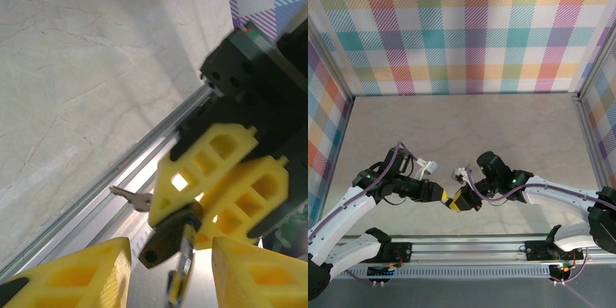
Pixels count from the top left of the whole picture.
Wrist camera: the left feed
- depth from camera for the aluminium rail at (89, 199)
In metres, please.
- 0.292 meters
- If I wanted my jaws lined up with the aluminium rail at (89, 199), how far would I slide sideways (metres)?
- Left 0.093 meters
